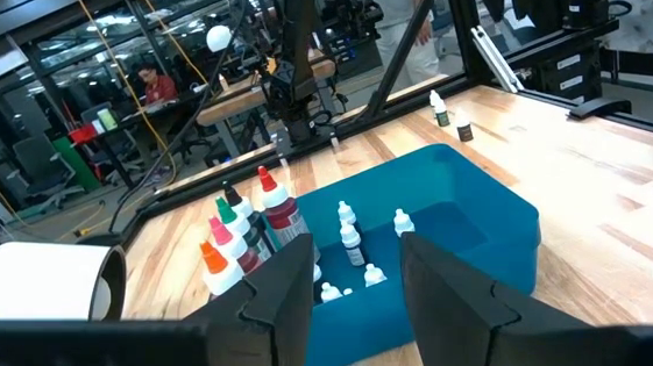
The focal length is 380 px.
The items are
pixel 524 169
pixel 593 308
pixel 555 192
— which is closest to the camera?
pixel 593 308

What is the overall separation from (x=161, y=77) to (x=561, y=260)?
3.71 meters

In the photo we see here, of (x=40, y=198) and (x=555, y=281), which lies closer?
(x=555, y=281)

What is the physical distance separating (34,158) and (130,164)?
2.820ft

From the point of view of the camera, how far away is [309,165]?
2.333 feet

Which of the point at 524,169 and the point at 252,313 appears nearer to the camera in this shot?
the point at 252,313

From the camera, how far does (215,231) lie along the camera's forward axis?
1.094 ft

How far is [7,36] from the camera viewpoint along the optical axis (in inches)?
123.59

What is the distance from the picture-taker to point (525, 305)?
0.06 m

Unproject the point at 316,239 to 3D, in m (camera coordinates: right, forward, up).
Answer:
(-0.012, 0.438, -0.066)

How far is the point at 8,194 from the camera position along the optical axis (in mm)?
3410

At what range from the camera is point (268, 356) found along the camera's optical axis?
2.25 inches

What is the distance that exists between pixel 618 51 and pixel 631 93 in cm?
22.8

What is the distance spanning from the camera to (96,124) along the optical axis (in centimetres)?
330.9

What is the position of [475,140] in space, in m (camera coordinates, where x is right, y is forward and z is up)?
(0.213, 0.540, 0.062)

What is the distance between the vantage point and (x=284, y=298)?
0.223 ft

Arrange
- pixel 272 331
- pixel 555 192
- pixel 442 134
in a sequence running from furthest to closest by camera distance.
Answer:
pixel 442 134
pixel 555 192
pixel 272 331

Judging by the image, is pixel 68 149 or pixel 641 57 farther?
pixel 68 149

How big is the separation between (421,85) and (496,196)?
0.55 metres

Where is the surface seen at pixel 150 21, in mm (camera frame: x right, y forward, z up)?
(-1550, 3303, 1427)

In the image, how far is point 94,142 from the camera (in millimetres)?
3389

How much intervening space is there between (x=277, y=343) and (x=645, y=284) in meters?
0.30

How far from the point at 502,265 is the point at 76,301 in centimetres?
32.7
